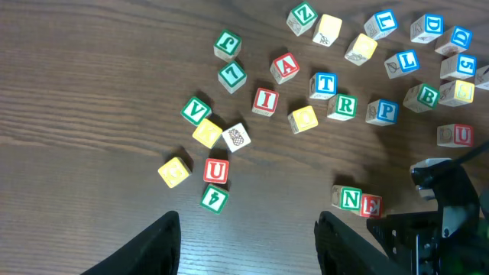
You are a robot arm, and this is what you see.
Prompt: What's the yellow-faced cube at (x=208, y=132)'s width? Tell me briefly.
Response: The width across the yellow-faced cube at (x=208, y=132) works out to 32 millimetres.

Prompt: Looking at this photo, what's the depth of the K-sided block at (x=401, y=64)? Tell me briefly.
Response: The distance from the camera to the K-sided block at (x=401, y=64) is 363 millimetres.

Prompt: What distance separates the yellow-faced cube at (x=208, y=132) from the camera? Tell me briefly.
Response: The estimated depth of the yellow-faced cube at (x=208, y=132) from the camera is 332 millimetres.

